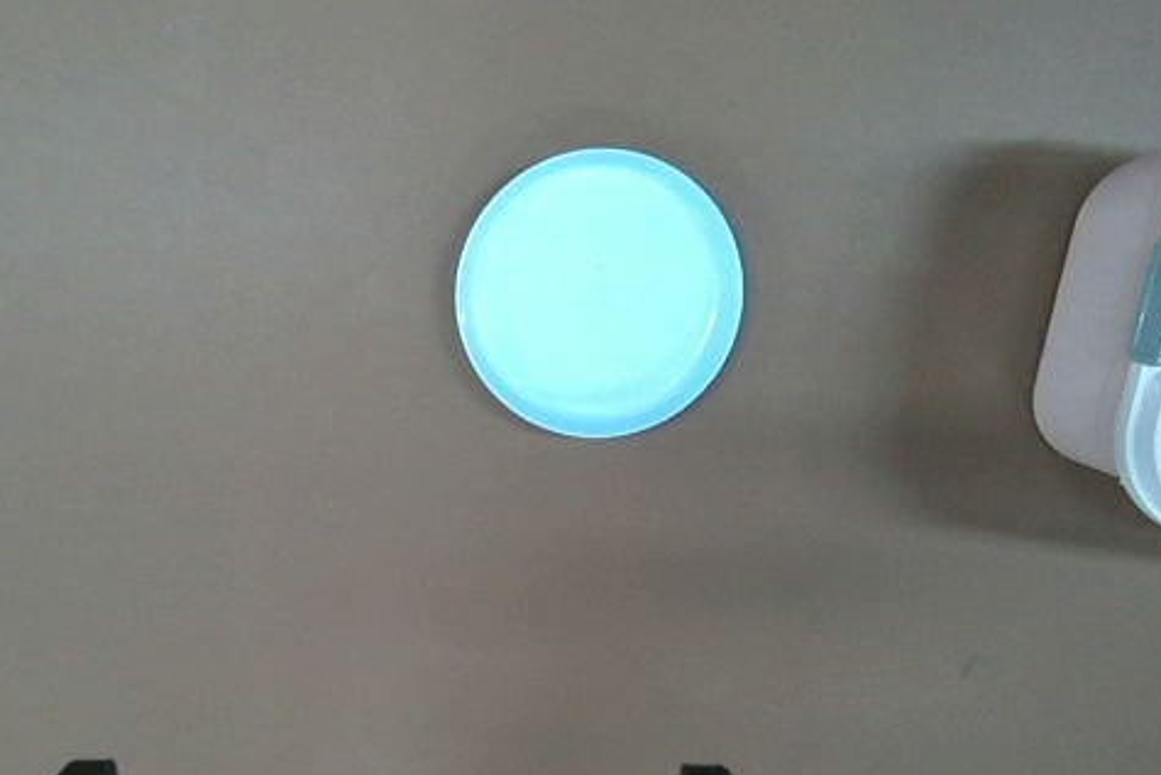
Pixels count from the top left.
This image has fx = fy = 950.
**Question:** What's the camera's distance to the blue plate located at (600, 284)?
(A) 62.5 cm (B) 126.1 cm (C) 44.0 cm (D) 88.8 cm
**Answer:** (A) 62.5 cm

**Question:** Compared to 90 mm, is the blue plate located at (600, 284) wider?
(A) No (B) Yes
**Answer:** (B) Yes

